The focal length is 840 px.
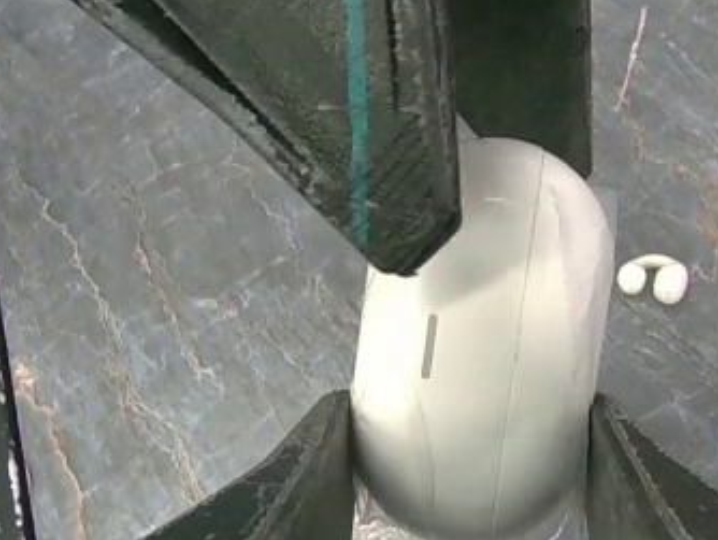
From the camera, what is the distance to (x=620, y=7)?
1.364ft

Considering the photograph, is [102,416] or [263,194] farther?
[263,194]

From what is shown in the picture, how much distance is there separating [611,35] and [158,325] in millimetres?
254

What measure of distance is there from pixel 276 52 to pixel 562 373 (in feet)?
0.20

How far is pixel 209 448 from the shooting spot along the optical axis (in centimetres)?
33.9

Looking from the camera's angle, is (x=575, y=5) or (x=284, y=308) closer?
(x=575, y=5)

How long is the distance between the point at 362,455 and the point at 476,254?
1.46 inches

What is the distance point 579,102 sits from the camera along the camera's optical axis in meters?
0.16

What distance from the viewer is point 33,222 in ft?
1.35

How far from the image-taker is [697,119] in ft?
1.23

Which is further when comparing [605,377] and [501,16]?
[605,377]

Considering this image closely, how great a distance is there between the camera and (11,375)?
373mm

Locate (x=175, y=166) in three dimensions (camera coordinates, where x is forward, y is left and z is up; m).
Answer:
(0.414, 0.085, 0.048)

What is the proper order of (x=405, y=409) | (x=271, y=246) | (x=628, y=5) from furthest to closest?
(x=628, y=5) > (x=271, y=246) > (x=405, y=409)

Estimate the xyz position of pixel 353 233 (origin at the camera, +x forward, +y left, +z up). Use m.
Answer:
(0.105, 0.000, 0.004)

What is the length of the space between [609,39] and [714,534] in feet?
1.20

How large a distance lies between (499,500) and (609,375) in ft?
0.68

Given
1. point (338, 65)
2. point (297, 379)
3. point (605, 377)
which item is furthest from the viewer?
point (297, 379)

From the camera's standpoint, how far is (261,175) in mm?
402

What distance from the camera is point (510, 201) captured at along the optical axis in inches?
5.12

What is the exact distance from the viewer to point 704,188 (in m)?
0.35

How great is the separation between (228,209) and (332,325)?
0.08 metres

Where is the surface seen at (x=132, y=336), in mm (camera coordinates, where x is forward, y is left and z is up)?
(371, 94, -28)
